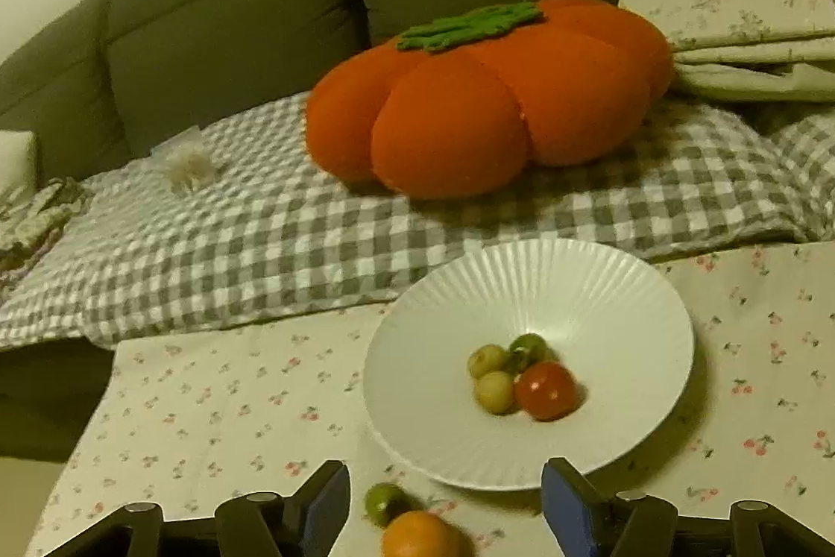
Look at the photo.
In a selfie-style mirrored version of this photo, is the red tomato seen at column 547, row 393 on the left side? yes
Compared with the spot now at the image centre, does the red tomato seen at column 547, row 393 slip out of the picture earlier or later when the camera turns left? earlier
